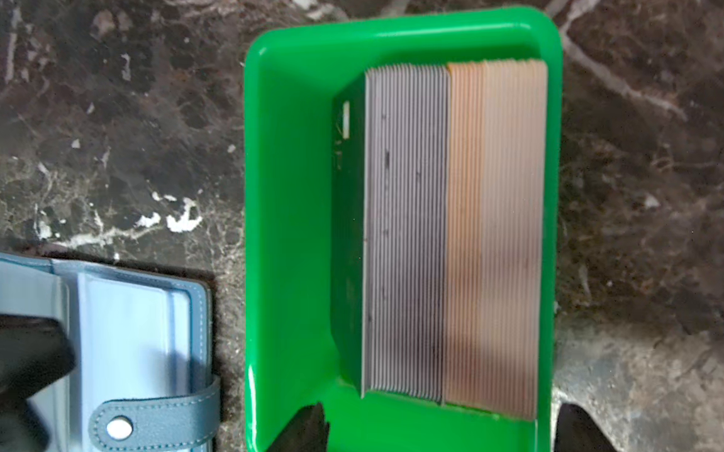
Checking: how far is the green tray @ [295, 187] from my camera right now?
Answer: 15.0 centimeters.
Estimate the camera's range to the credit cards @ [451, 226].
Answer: 10.9 centimeters.
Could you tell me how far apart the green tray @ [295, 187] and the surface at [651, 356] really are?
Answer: 12.8 centimeters.
